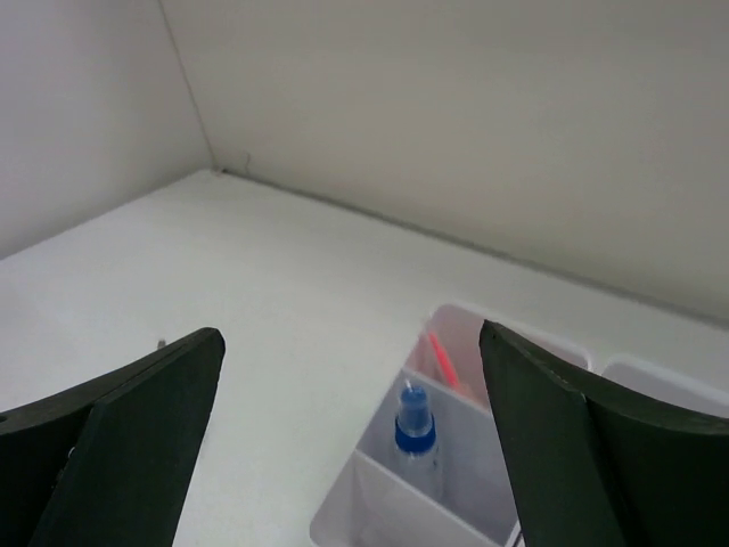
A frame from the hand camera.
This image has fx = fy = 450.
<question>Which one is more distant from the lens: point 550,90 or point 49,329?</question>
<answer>point 49,329</answer>
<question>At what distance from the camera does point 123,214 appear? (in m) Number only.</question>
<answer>0.741</answer>
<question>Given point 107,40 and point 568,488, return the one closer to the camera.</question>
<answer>point 568,488</answer>
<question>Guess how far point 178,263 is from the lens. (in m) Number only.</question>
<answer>0.601</answer>
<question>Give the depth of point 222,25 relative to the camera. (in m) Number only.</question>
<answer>0.683</answer>
